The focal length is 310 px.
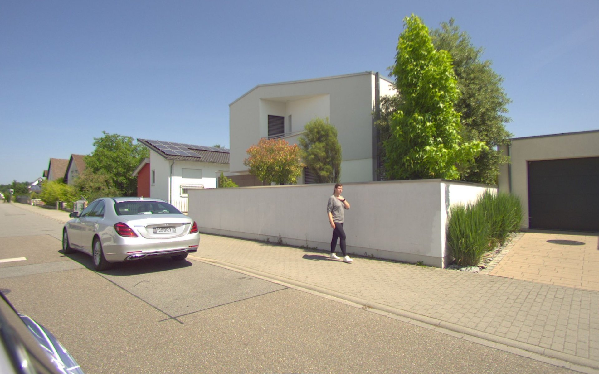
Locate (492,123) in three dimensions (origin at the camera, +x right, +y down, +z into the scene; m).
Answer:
(5.92, -1.81, 9.31)

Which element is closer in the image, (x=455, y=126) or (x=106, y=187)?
(x=455, y=126)

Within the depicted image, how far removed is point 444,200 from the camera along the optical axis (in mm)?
6204

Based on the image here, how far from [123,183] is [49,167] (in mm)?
37891

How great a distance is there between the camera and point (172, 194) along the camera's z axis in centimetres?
2420

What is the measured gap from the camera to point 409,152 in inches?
276

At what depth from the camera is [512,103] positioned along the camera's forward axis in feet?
31.5

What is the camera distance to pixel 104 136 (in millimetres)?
42343

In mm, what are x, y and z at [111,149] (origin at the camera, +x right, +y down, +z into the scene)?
(-25626, -4940, 43436)

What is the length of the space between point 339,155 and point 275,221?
111 inches

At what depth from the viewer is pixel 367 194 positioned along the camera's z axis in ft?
24.3

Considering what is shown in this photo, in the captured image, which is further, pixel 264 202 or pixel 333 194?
pixel 264 202

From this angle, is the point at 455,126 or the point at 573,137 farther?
the point at 573,137

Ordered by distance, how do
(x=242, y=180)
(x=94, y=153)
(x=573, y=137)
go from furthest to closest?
(x=94, y=153), (x=242, y=180), (x=573, y=137)

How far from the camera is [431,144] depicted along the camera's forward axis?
6.71m

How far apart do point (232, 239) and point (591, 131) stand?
37.4 ft

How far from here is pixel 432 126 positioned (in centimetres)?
659

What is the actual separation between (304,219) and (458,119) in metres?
4.51

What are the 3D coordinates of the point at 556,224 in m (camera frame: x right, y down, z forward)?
(8.29, 1.20, 9.88)

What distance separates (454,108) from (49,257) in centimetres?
1063

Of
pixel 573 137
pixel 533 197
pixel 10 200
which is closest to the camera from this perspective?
pixel 573 137

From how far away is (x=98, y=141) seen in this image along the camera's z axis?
146 feet

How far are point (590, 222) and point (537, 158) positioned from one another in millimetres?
2325
